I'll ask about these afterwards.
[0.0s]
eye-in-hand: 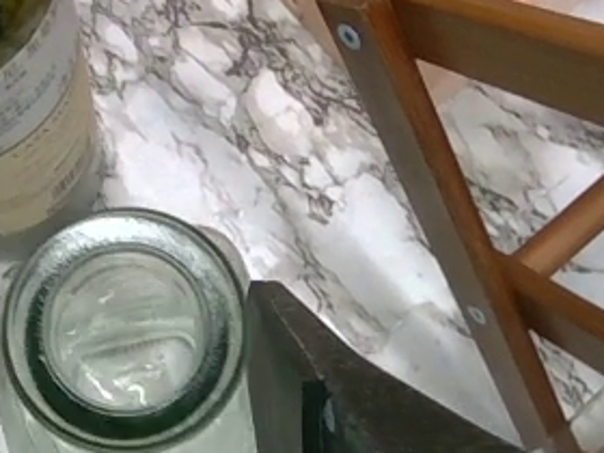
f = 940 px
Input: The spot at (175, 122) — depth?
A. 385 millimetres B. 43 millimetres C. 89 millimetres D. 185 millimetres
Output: A.
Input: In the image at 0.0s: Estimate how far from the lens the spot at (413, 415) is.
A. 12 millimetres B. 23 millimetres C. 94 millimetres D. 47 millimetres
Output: C.
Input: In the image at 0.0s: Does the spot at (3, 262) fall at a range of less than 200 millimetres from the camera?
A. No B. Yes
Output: A.
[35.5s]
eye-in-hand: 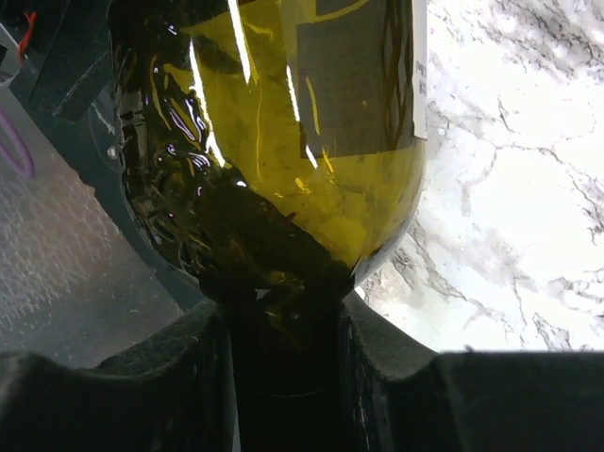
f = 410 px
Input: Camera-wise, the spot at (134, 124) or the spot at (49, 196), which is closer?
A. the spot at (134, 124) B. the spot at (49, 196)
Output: A.
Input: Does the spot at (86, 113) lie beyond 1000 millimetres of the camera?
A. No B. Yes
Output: A.
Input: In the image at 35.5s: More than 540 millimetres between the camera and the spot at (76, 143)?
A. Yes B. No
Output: B.
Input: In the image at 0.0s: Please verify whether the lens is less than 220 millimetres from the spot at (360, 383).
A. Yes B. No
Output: A.
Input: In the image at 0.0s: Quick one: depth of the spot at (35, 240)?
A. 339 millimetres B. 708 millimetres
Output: A.
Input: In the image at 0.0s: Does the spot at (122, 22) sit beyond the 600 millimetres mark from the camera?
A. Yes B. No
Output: B.
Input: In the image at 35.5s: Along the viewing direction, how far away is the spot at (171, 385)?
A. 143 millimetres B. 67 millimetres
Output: B.
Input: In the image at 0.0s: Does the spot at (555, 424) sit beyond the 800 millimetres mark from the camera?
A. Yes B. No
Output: B.
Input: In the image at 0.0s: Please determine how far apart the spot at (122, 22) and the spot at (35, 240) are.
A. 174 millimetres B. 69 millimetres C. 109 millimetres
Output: C.
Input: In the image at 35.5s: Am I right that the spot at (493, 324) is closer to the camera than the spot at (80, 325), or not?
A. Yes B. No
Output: A.
